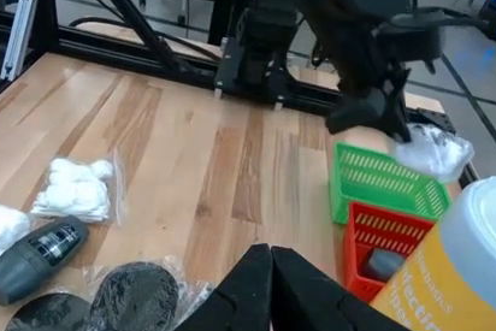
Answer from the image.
[request] If the camera rolled a half turn around its lens axis, which side of the image would the dark disc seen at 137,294 be on, left or right?
Options: left | right
[reply] right
[request] Counting everything to the gripper's left as seen by the camera, is the dark disc one of the things counted?
Options: yes | no
[reply] yes
[request] Is it true that the part of the red basket seen at 385,230 is anywhere but the right half of the image?
Options: yes | no
[reply] no
